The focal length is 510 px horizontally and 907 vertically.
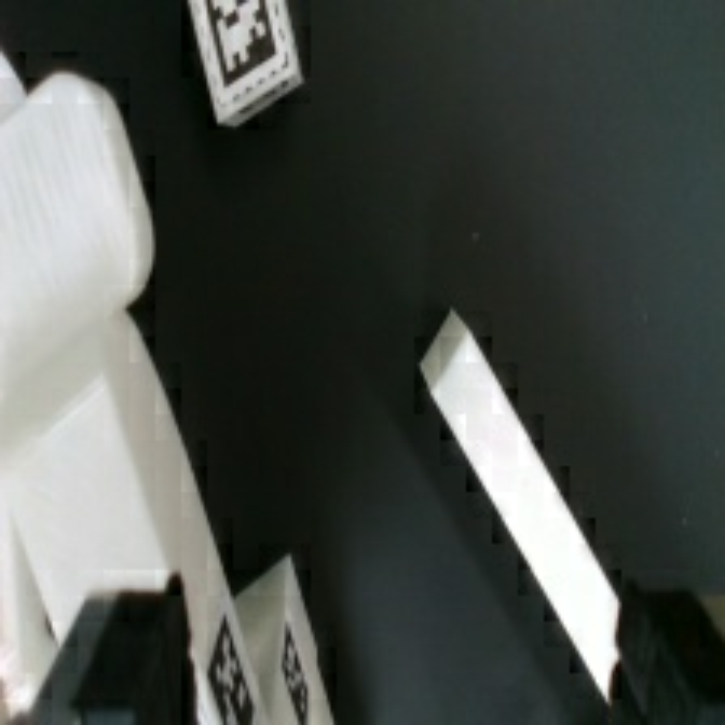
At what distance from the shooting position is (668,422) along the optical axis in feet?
0.790

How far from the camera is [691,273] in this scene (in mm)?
233

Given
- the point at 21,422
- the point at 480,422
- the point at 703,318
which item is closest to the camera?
the point at 21,422

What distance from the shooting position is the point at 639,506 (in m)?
0.245

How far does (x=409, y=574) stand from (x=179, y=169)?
0.474 feet

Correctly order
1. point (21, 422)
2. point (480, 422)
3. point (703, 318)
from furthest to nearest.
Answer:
point (703, 318) → point (480, 422) → point (21, 422)

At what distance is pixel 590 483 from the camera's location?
242 millimetres

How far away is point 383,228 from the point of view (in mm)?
223

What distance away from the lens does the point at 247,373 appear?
0.744ft

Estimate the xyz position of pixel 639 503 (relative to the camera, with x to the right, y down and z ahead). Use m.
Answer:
(0.129, 0.039, 0.244)

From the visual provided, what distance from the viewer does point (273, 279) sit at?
223 mm

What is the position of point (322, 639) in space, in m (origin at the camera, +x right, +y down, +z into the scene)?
(-0.022, 0.076, 0.243)

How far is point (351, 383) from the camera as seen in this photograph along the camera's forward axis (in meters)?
0.230

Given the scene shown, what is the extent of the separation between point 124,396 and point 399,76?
0.445 feet

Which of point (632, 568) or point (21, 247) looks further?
point (632, 568)

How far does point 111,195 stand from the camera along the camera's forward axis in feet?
0.422

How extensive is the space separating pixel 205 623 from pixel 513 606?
0.157m

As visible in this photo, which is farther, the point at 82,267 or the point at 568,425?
the point at 568,425

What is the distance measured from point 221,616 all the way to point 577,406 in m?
0.167

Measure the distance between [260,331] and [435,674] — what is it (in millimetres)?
125

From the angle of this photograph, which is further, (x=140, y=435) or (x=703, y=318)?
(x=703, y=318)

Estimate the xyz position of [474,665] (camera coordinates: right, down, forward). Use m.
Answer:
(0.052, 0.084, 0.249)

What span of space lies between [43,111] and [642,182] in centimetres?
22.6
